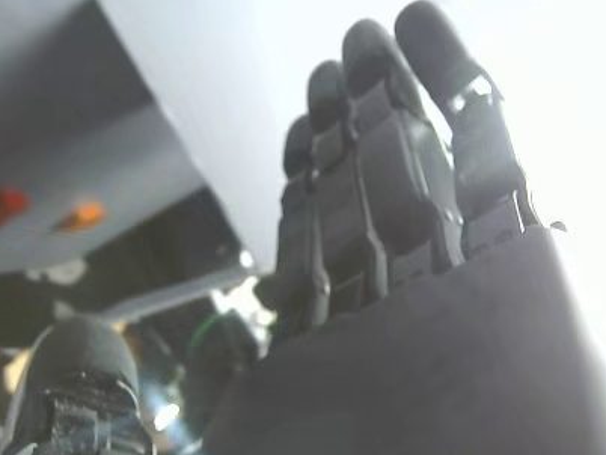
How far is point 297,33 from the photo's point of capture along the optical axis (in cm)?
24.9

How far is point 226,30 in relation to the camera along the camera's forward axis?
24.9 centimetres

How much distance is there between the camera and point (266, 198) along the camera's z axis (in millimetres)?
246

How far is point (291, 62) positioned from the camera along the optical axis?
24.8 cm

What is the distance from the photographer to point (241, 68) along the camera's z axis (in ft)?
0.814

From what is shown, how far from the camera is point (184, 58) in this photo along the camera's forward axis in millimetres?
248

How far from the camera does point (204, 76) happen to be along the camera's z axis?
0.248 metres

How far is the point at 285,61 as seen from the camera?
248 mm

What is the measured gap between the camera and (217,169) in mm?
247
